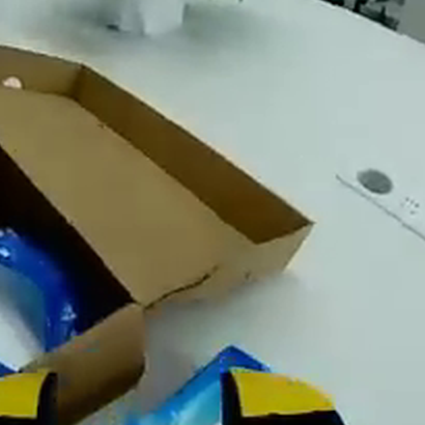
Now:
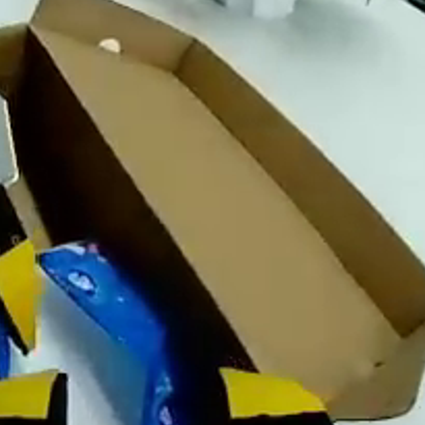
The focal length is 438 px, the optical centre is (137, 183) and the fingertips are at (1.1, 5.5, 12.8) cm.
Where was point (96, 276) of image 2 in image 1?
[12, 247]
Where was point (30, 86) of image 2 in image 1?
out of view
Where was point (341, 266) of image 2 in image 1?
[212, 213]
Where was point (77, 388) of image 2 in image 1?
[2, 320]
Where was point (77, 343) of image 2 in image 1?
[1, 289]
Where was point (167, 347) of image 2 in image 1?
[65, 282]
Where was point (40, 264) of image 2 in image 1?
out of view
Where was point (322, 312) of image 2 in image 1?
[188, 242]
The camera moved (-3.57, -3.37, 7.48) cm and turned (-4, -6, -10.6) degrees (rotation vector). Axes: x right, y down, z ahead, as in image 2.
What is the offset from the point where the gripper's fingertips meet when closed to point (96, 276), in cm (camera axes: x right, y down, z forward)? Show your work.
Match in image 1: (12, 247)
Lens distortion: small
With the camera's turn undone = (12, 247) rotated by (4, 6, 10.6) degrees = (54, 196)
Shift in y = 196 - 276 = -80 px
Pixels from centre = 196 - 183 = 13 px
Depth = (focal length * move down - pixels from centre * move ahead) / shift = (438 * (-3.37) - 13 * 7.48) / (-80) = (-1476.06 - 97.24) / (-80) = -1573.3 / (-80) = 19.7 cm
Right of the camera = (x - centre x) * depth / focal length = (96 - 137) * 19.7 / 438 = -1.8 cm
Down from the camera = (y - centre y) * depth / focal length = (276 - 183) * 19.7 / 438 = 4.2 cm
Offset = (right, down, depth) - fingertips = (-1.8, 4.2, 19.7) - (1.1, 5.5, 12.8) = (-2.9, -1.3, 6.9) cm
Would the fingertips close on that exact spot? no
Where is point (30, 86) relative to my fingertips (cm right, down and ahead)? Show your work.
Match in image 1: out of view, so can't triangulate
Depth: about 30.4 cm
Right of the camera: about -7.8 cm
Down from the camera: about -7.0 cm
Offset = (right, down, depth) - fingertips = (-7.8, -7.0, 30.4) - (1.1, 5.5, 12.8) = (-8.9, -12.5, 17.6) cm
Would the fingertips close on that exact spot? no
